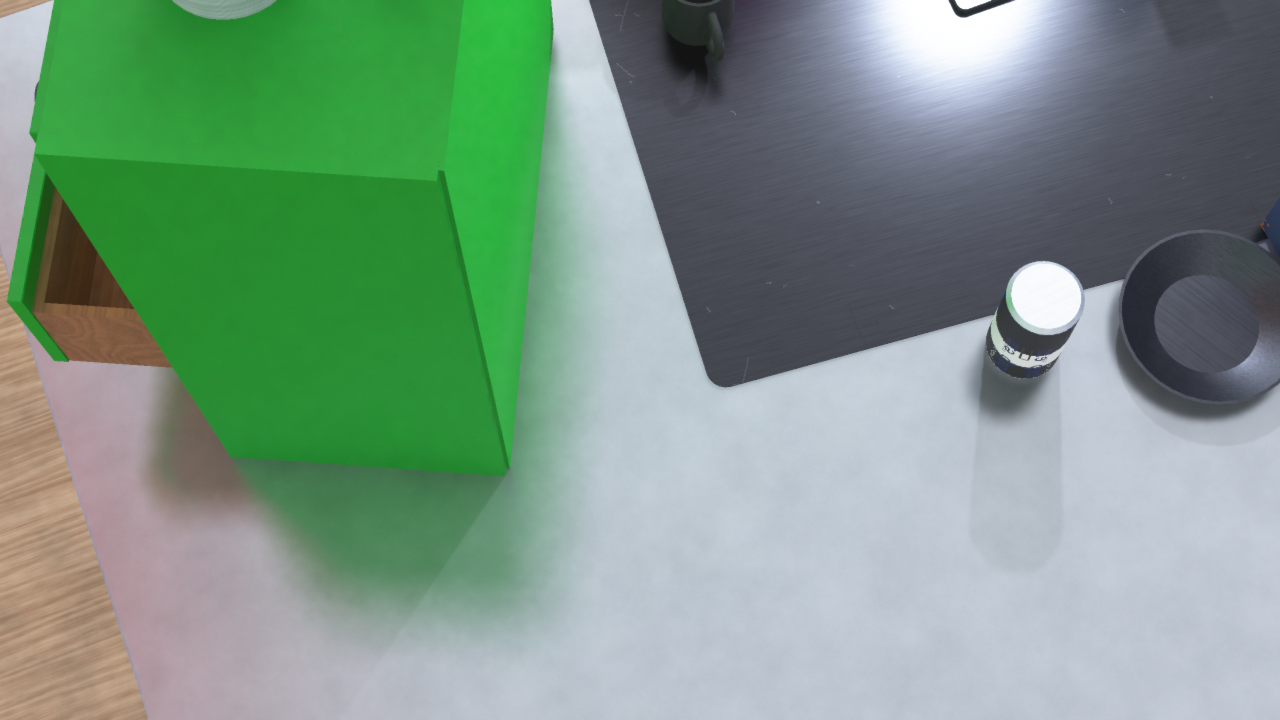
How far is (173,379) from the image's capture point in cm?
188.4

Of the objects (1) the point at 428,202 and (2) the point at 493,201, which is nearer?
(1) the point at 428,202

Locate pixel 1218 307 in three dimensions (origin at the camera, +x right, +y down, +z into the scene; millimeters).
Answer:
(517, -47, 1898)

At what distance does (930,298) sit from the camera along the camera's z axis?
1.90 metres

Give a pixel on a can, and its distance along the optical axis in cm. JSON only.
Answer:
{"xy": [1034, 319], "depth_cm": 176.9}

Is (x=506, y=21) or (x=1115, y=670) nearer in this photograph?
(x=506, y=21)

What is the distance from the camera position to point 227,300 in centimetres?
148.4

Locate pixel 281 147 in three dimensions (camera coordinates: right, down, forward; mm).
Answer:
(-214, -127, 1269)

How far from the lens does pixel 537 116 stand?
1885 millimetres

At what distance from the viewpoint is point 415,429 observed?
174.1cm

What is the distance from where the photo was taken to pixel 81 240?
169.4cm

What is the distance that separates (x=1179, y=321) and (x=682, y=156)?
471 millimetres

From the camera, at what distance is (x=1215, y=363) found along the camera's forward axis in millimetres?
1880

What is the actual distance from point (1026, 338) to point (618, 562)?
0.40m

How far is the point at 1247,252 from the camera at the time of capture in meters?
1.90

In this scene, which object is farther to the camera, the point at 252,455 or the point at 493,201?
the point at 252,455

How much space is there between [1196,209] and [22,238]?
1.03m

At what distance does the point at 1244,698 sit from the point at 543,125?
0.80 m
